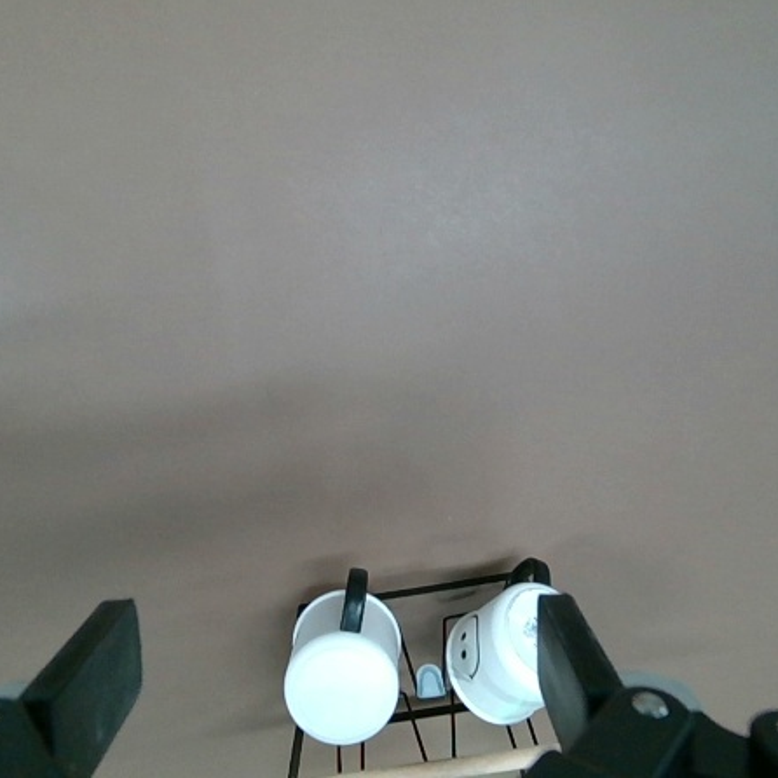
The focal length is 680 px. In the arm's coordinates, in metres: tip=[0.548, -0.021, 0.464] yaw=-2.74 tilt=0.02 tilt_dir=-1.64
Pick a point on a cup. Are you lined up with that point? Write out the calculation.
Cup: at (342, 668)
Going straight down, the gripper lands at: (363, 377)
Error right in the image ≈ -0.019 m
Error up in the image ≈ -0.217 m
Image right, in the arm's axes = (cos(yaw), sin(yaw)) = (cos(-2.74), sin(-2.74)) = (-0.920, -0.391)
Image up, in the arm's axes = (-sin(yaw), cos(yaw)) = (0.391, -0.920)
Move = error right × image right + error up × image up = -0.019 × (-0.920, -0.391) + (-0.217) × (0.391, -0.920) = (-0.067, 0.207) m
Goal = tip + move = (0.548, -0.021) + (-0.067, 0.207) = (0.481, 0.186) m
Distance to move = √((-0.067)² + 0.207²) = 0.218 m
Lined up (within 0.02 m)? 0.218 ≥ 0.02, so no
